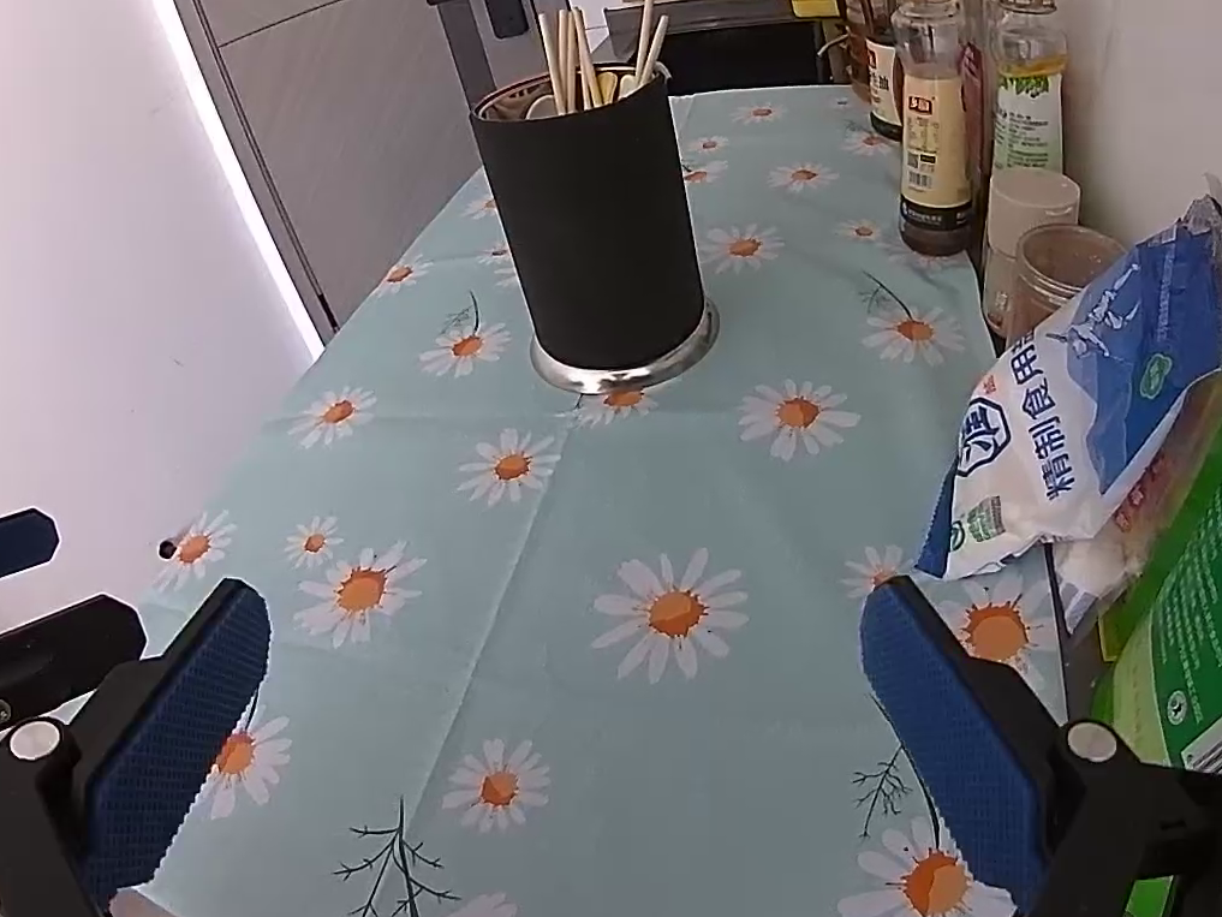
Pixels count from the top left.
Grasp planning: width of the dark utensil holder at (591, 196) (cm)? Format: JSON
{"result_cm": 10.2}
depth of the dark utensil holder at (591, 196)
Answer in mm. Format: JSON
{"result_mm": 367}
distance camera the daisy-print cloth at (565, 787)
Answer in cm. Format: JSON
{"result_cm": 24.9}
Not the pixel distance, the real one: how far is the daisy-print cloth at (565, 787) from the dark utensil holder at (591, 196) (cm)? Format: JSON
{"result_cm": 27.4}
